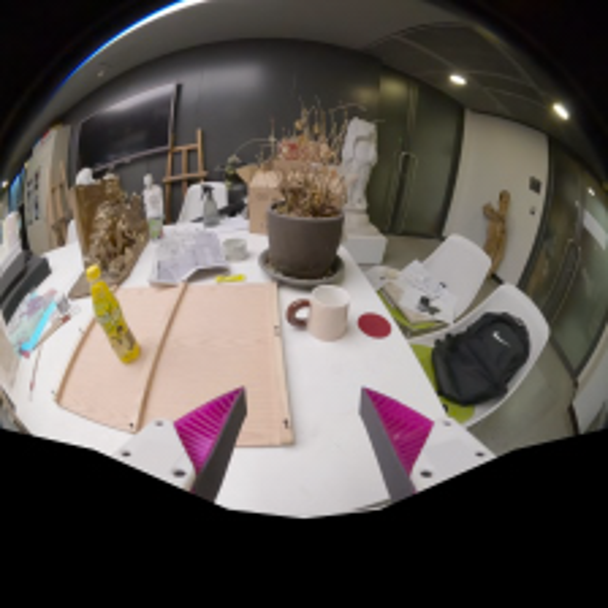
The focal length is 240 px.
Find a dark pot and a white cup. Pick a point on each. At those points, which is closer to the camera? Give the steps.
Dark pot: pixel (299, 248), depth ~ 62.7 cm
White cup: pixel (327, 318), depth ~ 49.9 cm
Comparison: 49.9 < 62.7
Answer: white cup
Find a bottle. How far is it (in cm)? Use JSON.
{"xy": [107, 308], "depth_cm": 32.6}
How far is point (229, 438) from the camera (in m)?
0.110
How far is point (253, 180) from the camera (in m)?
0.884
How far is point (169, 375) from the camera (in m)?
0.405
